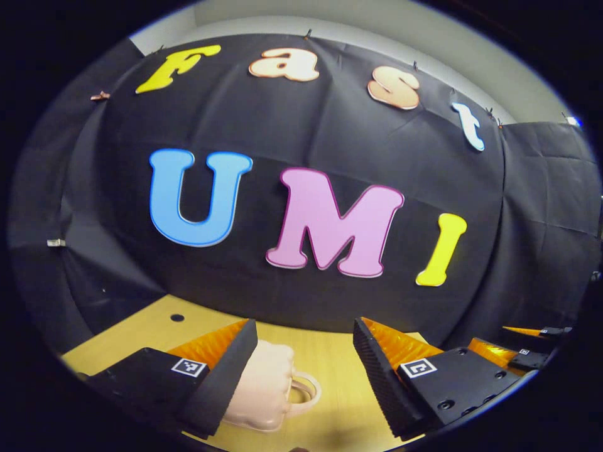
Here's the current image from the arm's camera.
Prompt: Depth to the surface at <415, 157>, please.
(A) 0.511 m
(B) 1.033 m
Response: (A)

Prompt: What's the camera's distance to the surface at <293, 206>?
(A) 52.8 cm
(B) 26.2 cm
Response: (A)

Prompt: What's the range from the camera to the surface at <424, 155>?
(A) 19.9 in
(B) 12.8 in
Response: (A)

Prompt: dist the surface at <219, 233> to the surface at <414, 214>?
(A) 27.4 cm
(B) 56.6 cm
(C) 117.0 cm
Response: (B)

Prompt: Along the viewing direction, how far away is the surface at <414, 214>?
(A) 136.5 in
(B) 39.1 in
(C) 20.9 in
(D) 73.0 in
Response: (C)

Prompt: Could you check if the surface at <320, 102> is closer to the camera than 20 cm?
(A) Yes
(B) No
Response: (B)

